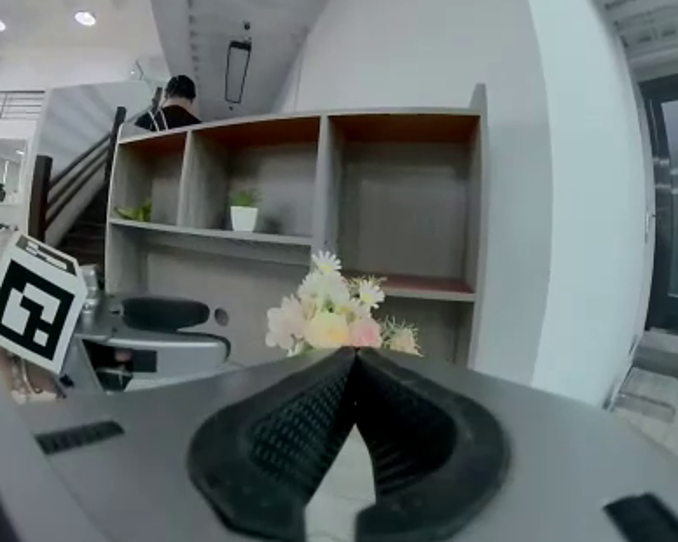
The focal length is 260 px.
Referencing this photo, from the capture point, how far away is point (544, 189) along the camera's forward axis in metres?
0.364

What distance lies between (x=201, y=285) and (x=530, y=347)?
2.452ft

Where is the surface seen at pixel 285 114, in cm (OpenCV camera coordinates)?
(-9.9, -27.1, 41.1)

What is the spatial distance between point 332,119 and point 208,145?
31.0cm

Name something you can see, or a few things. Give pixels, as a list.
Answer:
- flowers (329, 313)

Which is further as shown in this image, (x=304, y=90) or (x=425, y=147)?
(x=304, y=90)

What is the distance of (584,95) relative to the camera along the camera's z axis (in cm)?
33.1

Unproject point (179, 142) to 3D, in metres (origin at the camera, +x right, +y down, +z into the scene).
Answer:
(-0.397, -0.297, 0.547)

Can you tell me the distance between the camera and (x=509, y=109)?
39.8cm

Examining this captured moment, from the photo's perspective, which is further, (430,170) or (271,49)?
(271,49)

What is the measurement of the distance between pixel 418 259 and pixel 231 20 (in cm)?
265.9

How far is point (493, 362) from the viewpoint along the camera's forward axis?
0.471m

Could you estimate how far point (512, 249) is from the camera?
42.9cm

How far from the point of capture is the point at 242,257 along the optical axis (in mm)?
610

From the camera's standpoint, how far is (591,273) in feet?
1.338

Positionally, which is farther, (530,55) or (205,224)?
(205,224)

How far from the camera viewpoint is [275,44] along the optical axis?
197.2 centimetres

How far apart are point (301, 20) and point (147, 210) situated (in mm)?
2212
